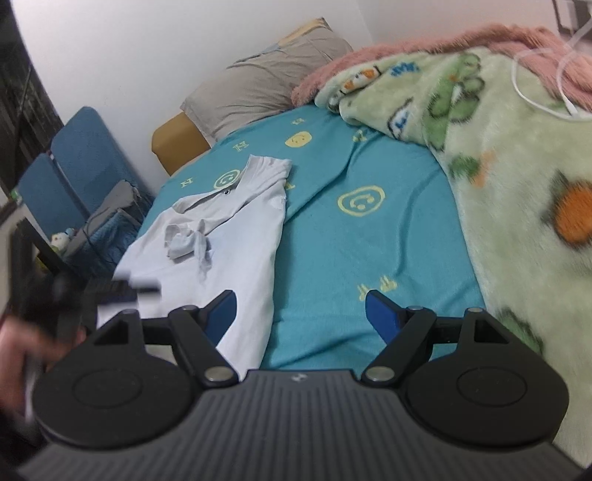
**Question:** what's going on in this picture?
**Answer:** a black gripper with blue tips is facing a bed with a teal smiley-print sheet, where a white garment is laid out near a grey pillow and some fuzzy blankets.

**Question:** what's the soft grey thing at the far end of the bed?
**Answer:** a pillow

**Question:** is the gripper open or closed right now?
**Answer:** it's open

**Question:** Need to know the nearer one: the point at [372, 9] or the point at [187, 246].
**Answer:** The point at [187, 246].

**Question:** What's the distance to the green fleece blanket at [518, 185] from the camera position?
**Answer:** 18.6 cm.

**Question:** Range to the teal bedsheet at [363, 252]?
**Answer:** 33.1 cm.

